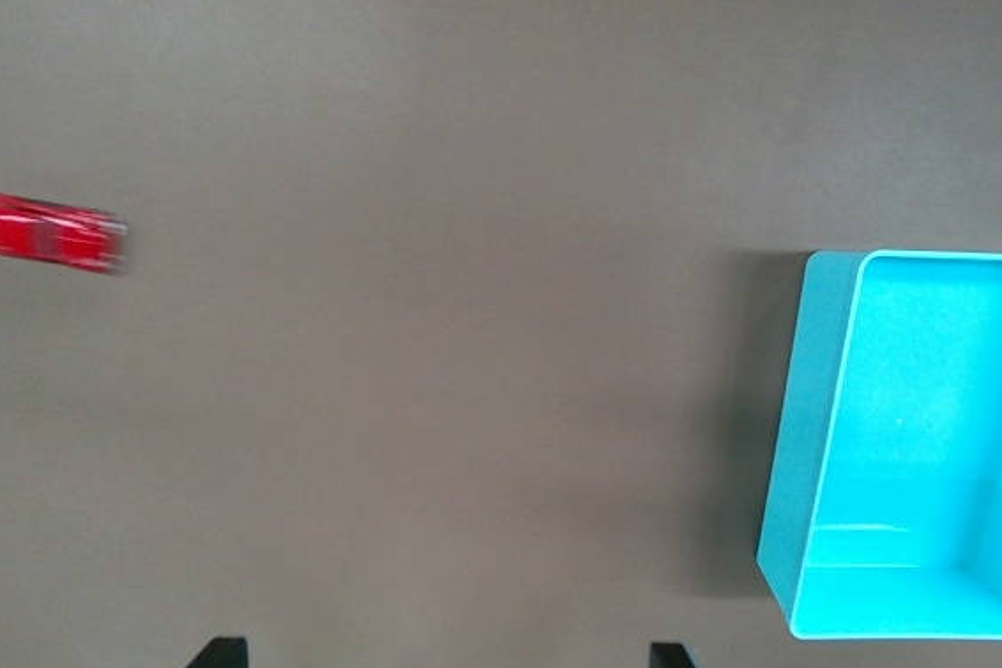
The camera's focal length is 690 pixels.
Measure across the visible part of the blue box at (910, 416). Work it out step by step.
Actual size ≈ 32.6 cm
Edges: (910, 251), (910, 637)
Size in pixels = 637 - 251 = 386 px
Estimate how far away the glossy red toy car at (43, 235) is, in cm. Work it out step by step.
Actual size ≈ 4.6 cm
Edges: (39, 260), (49, 204)
Size in pixels = √((49 - 39)² + (260 - 204)²) = 57 px
Distance = focal length × actual size / size in pixels = 690 × 4.6 / 57 = 55.7 cm
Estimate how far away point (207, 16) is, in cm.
50.5
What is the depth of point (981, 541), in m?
0.656
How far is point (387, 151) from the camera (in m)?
0.538
